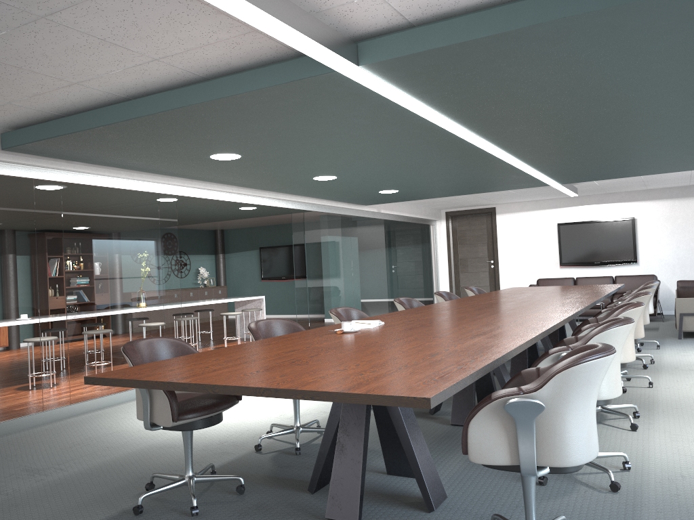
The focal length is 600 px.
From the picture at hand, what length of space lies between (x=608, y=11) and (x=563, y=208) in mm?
9311

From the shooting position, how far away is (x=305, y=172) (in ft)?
19.5

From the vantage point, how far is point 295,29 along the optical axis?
242cm

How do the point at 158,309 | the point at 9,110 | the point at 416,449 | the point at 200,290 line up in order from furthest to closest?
the point at 200,290 → the point at 158,309 → the point at 9,110 → the point at 416,449

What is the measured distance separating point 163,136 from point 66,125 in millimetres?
608

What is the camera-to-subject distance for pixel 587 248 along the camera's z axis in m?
10.9

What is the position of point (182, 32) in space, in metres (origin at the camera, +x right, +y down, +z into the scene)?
(-0.76, -1.05, 2.79)

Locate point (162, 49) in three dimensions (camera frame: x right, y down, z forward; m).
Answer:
(-0.92, -1.04, 2.98)

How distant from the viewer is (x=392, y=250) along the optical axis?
1037 cm

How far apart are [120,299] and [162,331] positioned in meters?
0.58

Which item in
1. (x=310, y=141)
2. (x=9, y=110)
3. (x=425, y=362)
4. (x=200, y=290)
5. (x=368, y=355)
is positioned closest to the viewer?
(x=425, y=362)

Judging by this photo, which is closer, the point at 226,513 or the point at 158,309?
the point at 226,513

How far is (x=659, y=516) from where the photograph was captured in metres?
2.41

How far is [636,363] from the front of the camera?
19.3 feet

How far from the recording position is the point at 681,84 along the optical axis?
11.5 ft

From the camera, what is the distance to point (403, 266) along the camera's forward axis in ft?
35.3

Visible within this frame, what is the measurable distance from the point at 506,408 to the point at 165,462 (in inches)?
91.3

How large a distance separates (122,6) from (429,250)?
9.80 meters

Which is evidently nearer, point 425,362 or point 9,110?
point 425,362

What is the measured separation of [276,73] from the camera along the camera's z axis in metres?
3.13

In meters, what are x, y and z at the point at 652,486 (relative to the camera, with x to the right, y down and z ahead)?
(1.39, 1.03, 2.73)

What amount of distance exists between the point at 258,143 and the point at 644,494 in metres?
3.31

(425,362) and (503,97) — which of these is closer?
(425,362)
